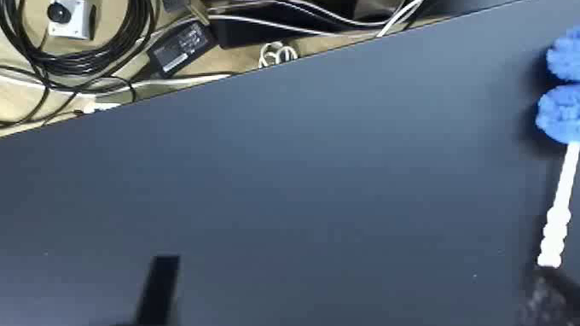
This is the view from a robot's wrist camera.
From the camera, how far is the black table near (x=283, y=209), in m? 0.550 m
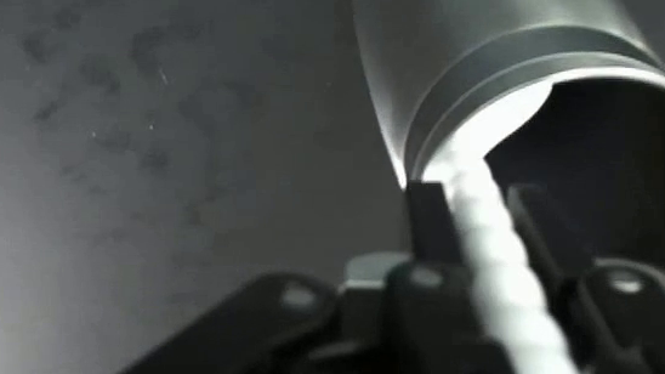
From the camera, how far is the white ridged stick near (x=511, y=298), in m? 0.132 m
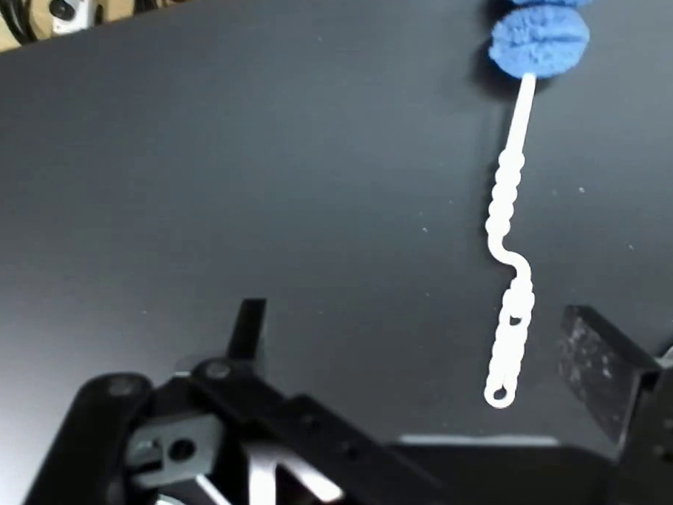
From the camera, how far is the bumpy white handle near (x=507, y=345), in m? 0.443 m
